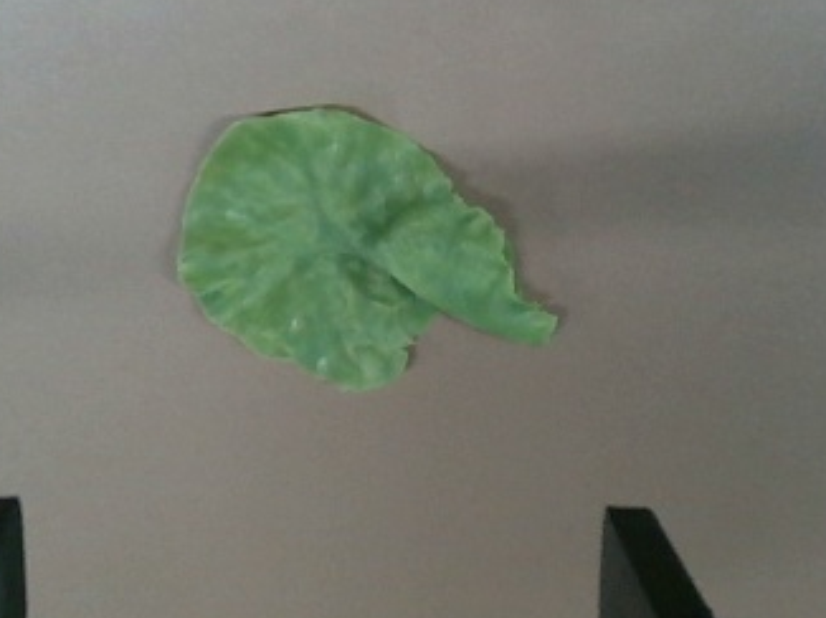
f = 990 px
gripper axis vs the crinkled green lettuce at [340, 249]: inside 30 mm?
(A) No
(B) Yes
B

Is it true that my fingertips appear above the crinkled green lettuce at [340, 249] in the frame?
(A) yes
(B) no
B

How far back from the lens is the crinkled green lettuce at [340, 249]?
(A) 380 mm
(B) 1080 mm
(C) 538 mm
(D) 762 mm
A

